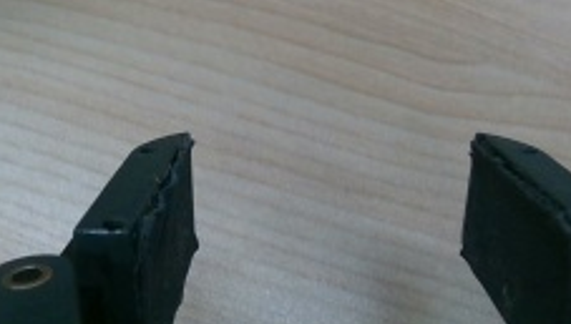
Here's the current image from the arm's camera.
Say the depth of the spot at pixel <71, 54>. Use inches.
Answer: 5.9 in
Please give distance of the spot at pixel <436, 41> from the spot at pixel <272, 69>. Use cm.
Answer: 4.9 cm
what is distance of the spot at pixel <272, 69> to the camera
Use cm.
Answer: 15.1 cm
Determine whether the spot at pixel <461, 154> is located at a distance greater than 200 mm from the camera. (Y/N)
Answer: N
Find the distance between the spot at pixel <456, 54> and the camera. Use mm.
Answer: 157 mm
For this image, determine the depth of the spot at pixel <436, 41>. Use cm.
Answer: 15.9 cm
